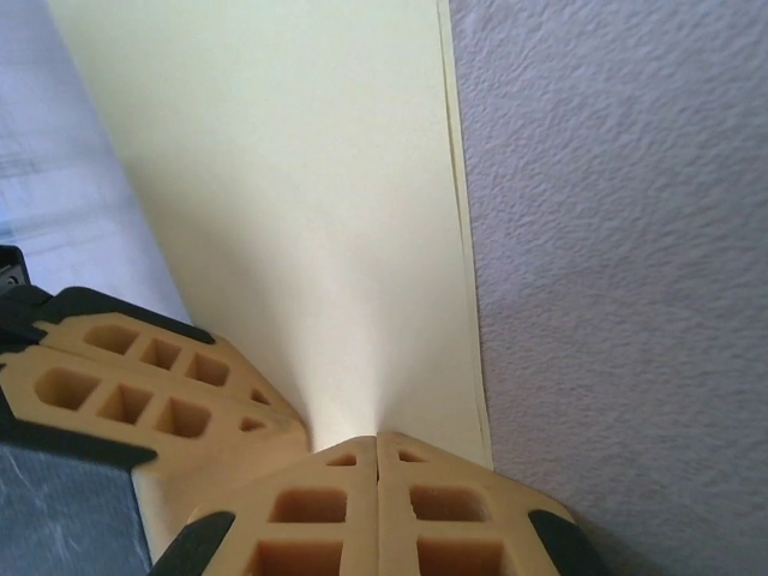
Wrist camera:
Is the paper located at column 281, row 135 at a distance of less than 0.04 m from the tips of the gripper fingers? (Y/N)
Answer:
N
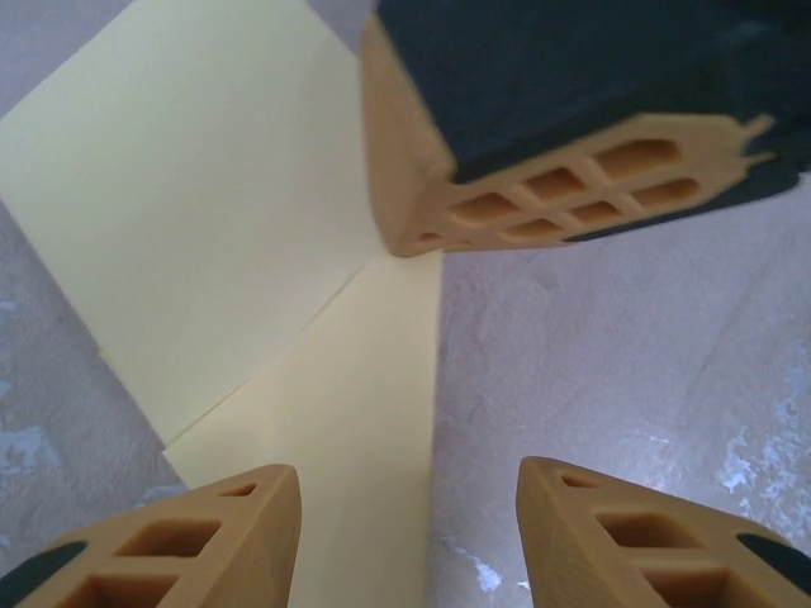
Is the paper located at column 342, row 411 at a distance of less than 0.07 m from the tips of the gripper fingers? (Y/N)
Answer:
Y
